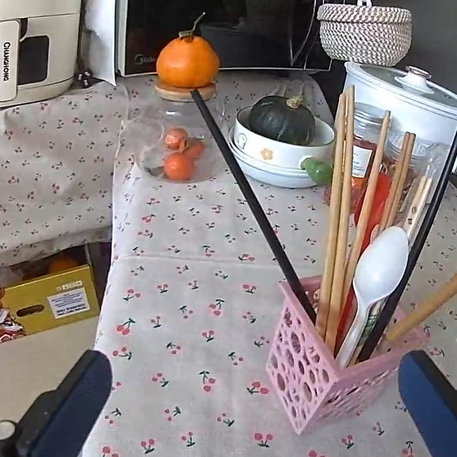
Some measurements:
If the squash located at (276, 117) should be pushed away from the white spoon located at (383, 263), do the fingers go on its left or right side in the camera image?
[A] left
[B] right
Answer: B
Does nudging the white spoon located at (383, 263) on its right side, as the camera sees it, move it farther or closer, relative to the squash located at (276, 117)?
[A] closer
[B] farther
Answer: A
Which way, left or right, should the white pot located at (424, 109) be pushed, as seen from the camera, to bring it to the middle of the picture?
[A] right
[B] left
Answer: B
